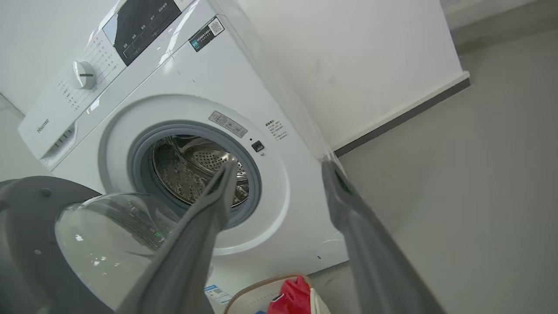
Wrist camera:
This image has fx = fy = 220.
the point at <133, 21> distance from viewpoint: 38.4 cm
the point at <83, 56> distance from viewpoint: 42.1 cm
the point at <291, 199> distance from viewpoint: 53.3 cm
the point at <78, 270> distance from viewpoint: 25.9 cm
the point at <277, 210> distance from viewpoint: 57.3 cm
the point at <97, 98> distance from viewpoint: 44.9 cm
